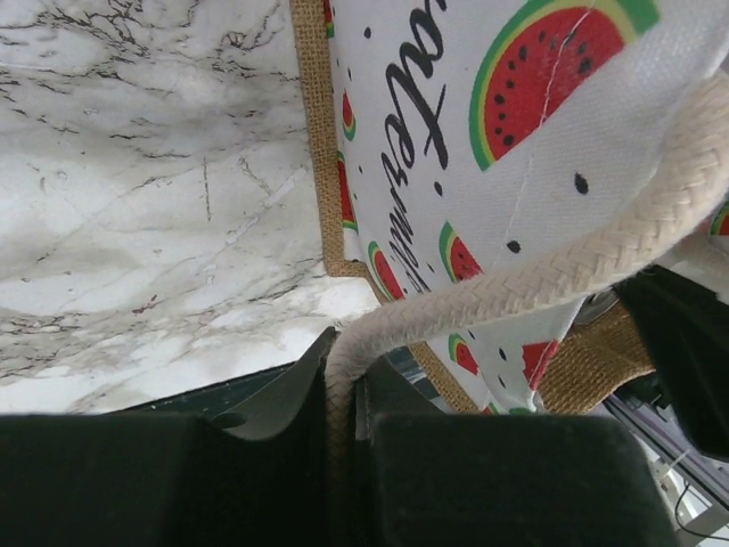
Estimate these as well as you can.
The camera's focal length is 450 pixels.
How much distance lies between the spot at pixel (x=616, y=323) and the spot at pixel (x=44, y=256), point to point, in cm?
26.1 centimeters
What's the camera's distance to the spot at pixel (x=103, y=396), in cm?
24.2 centimeters
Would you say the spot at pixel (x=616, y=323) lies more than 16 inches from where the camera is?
Nope
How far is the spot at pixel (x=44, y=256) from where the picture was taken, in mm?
180 millimeters
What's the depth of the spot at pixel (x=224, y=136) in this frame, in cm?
18.9 centimeters
